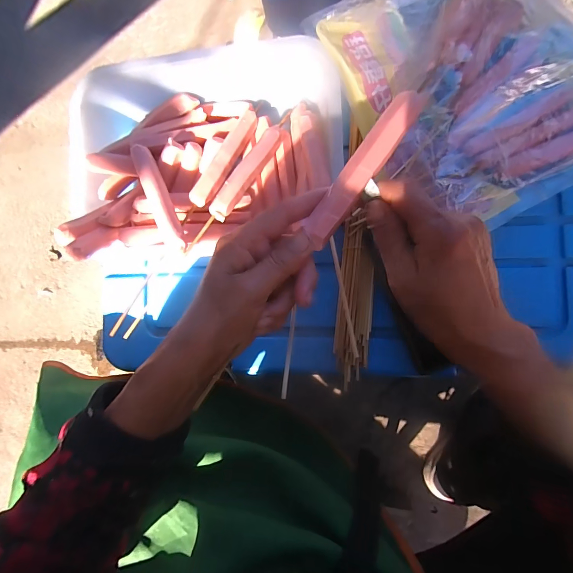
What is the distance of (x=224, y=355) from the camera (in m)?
0.233

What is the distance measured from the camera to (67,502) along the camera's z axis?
21.7 centimetres

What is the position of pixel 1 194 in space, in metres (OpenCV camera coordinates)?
(-0.752, -0.243, 0.866)

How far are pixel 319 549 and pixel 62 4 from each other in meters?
1.502

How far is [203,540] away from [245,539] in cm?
3.9

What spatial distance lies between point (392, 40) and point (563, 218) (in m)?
0.254

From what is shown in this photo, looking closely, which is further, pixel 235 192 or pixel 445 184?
pixel 235 192

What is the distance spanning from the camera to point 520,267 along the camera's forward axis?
0.358m

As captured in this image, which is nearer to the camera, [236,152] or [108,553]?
[108,553]

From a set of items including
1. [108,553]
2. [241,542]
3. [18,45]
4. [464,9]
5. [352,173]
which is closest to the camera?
[352,173]

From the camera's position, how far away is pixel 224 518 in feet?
1.024

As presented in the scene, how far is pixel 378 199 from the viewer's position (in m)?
0.221

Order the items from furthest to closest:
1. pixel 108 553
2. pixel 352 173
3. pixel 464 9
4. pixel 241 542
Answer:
pixel 464 9
pixel 241 542
pixel 108 553
pixel 352 173

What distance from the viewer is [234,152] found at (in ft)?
1.138

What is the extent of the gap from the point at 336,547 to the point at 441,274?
280mm

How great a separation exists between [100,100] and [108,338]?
0.880 feet

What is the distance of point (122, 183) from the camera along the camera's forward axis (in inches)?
14.39

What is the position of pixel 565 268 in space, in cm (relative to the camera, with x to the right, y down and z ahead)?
(28.8, -1.8, 33.8)

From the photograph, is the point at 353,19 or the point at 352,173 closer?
the point at 352,173

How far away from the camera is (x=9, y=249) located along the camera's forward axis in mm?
846

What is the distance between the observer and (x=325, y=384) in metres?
0.714

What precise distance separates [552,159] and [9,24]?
1.473 meters

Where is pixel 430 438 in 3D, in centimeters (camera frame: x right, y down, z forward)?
(30.3, 31.8, 68.8)
